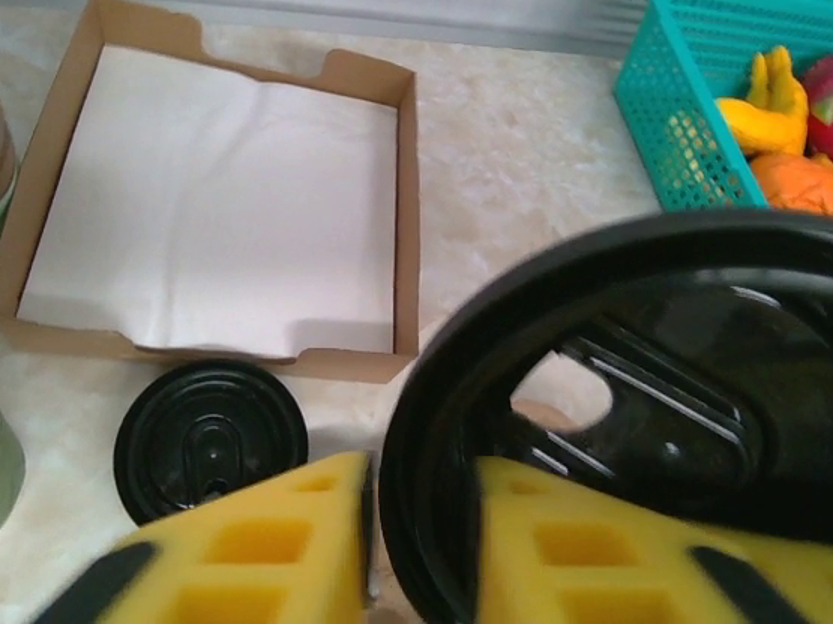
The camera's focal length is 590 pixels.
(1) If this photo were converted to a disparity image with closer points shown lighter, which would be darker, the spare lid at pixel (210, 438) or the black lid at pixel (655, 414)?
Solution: the spare lid
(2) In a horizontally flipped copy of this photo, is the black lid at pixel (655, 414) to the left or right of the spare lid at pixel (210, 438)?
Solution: left
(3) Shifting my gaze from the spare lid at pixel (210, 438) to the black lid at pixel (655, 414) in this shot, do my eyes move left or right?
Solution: right
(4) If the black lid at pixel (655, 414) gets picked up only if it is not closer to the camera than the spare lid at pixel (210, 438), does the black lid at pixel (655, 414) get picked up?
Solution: no
